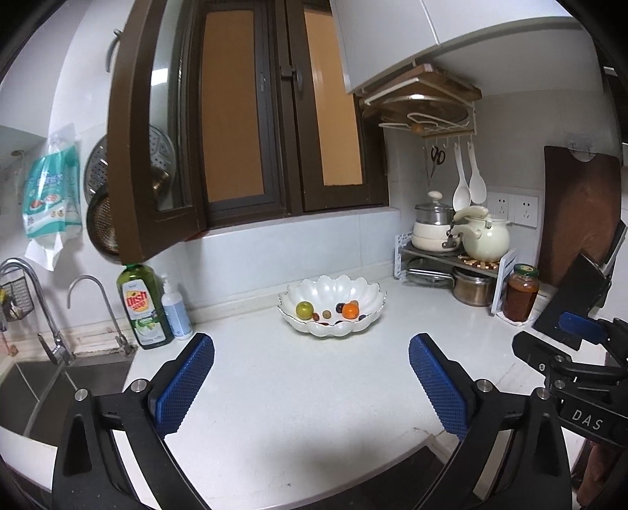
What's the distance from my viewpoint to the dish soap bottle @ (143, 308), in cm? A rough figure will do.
It's about 49 cm away.
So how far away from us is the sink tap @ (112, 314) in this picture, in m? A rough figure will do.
About 0.48 m from the camera.
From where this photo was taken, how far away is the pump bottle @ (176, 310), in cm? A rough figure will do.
It's 54 cm away.
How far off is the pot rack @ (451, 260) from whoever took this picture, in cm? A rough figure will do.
Around 62 cm.
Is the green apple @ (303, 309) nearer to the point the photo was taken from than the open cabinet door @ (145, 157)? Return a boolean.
false
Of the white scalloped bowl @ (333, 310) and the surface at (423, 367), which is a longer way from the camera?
I think the white scalloped bowl @ (333, 310).
